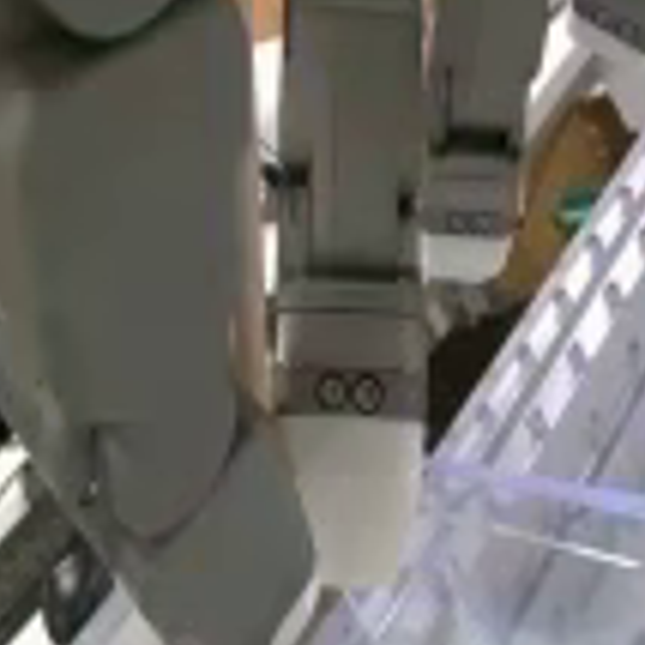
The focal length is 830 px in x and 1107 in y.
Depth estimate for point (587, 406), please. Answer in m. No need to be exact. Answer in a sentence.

From where the picture was taken, point (587, 406) is about 0.27 m away.

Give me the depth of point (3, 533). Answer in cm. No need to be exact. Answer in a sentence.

Seen from the camera, point (3, 533) lies at a depth of 86 cm.

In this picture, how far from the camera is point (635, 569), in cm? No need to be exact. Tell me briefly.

Point (635, 569) is at a depth of 13 cm.

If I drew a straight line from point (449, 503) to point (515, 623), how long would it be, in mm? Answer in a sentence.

Point (515, 623) lies at a distance from point (449, 503) of about 27 mm.

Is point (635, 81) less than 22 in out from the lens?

no

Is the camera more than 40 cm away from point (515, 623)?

no

